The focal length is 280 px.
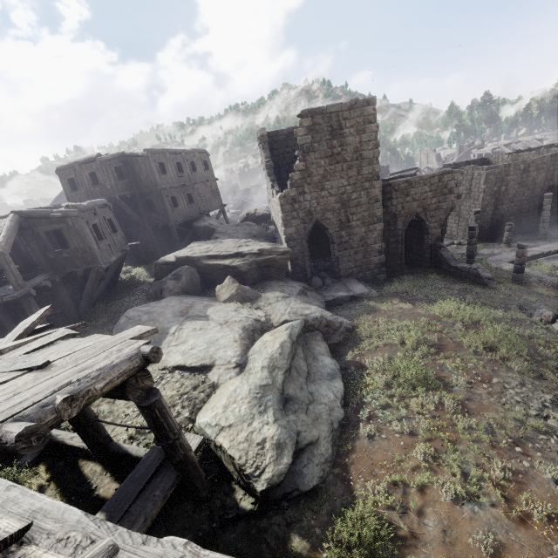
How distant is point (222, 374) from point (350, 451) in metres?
3.96

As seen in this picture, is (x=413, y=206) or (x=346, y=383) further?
(x=413, y=206)

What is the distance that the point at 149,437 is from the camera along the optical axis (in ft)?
22.0

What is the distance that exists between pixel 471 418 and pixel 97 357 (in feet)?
28.0

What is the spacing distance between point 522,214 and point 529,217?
1014mm

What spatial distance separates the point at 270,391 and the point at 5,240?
40.9 ft

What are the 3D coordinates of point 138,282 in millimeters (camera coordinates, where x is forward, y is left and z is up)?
(18906, 9542, -207)

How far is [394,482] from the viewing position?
5969 millimetres

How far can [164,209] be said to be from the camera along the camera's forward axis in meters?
22.8

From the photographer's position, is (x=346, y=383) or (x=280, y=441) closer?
(x=280, y=441)

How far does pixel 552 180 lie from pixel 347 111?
2554 centimetres

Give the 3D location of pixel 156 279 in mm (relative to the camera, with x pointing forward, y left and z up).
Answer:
(17172, 7540, -27)

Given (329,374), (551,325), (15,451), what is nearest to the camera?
(15,451)

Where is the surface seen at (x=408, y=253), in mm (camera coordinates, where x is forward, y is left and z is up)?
(22344, -10369, 2060)

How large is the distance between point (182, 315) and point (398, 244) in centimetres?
1453

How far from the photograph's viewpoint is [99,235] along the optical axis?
15.0m

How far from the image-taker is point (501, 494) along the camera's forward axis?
5.31 meters

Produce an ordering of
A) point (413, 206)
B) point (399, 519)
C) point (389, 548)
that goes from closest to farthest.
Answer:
1. point (389, 548)
2. point (399, 519)
3. point (413, 206)

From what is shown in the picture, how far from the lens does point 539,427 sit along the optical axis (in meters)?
6.70

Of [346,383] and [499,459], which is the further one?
[346,383]

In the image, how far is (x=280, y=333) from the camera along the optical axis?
9383mm

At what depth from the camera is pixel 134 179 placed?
73.9 ft

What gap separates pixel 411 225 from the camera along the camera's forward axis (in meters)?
21.1
